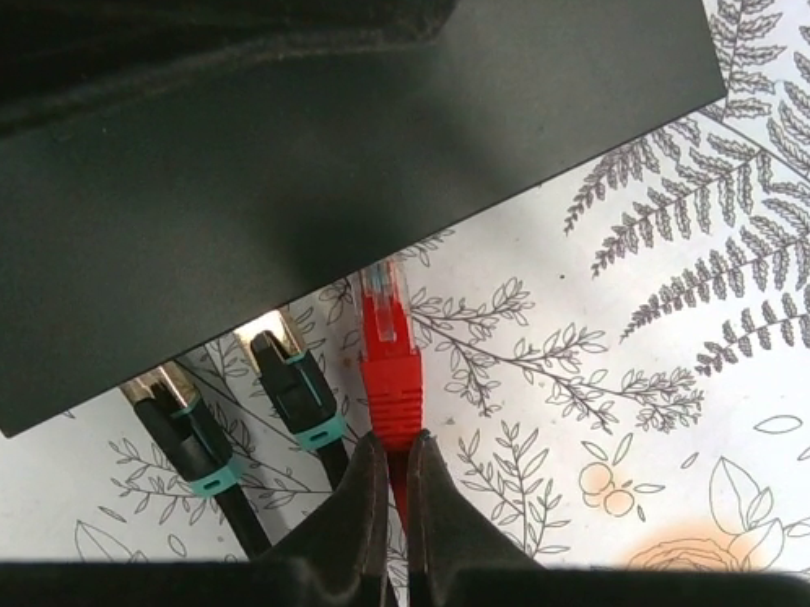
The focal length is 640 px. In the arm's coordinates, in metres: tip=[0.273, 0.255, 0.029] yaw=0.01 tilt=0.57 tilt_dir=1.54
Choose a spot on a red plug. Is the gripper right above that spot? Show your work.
Red plug: pixel (391, 363)
Where the gripper would land: (400, 427)
Error right in the picture ~ -0.002 m
Error up in the picture ~ 0.024 m
Picture right, in the arm's axes = (cos(yaw), sin(yaw)) = (cos(0.01), sin(0.01)) = (1.000, 0.010)
Picture up, in the arm's axes = (-sin(yaw), cos(yaw)) = (-0.010, 1.000)
Move = error right * picture right + error up * picture up = -0.002 * (1.000, 0.010) + 0.024 * (-0.010, 1.000) = (-0.002, 0.024) m
Target = tip + move = (0.273, 0.255) + (-0.002, 0.024) = (0.271, 0.279) m
Distance to move = sqrt((-0.002)**2 + 0.024**2) = 0.024 m
Lined up (within 0.02 m)? 0.024 >= 0.02, so no
